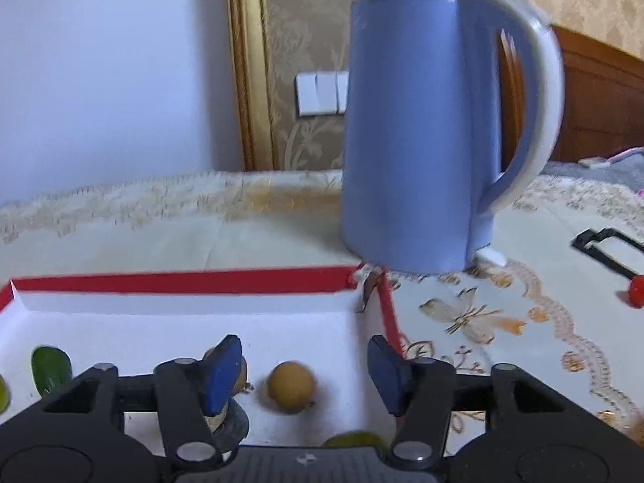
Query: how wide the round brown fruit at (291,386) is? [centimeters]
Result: Roughly 2.8 centimeters.
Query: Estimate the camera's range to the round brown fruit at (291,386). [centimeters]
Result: I'd estimate 17.7 centimeters.
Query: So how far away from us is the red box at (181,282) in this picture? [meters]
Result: I'd say 0.252 meters.
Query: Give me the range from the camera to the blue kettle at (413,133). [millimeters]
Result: Roughly 251 millimeters from the viewpoint.
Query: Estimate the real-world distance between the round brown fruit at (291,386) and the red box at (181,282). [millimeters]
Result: About 120 millimeters.
